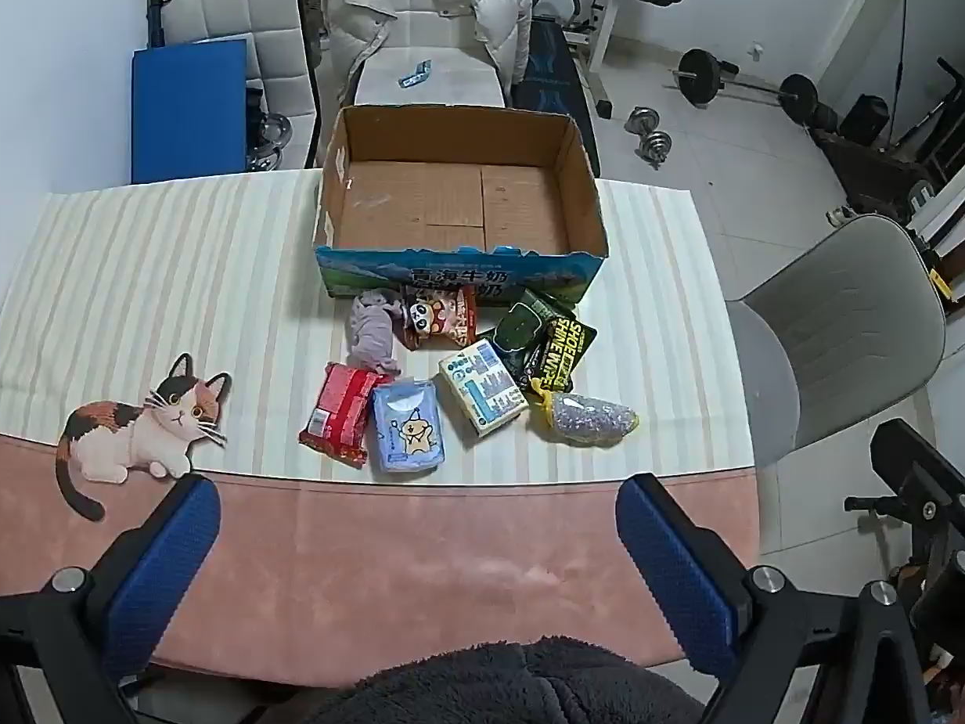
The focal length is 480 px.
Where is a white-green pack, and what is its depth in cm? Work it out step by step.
Location: (483, 388)
Edge pixels: (459, 351), (505, 423)
Span in pixels = sqrt((505 - 459)^2 + (423 - 351)^2) = 85 px
Actual span ≈ 9.5 cm
Distance = focal length * actual span / span in pixels = 480 * 9.5 / 85 = 53.6 cm
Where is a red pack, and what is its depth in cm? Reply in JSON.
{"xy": [340, 416], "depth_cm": 52.5}
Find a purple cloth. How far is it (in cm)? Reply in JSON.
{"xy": [373, 335], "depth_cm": 56.4}
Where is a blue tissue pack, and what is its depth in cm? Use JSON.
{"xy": [411, 435], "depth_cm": 52.1}
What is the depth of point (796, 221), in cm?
163.1
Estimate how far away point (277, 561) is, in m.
0.485
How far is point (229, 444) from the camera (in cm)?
54.0
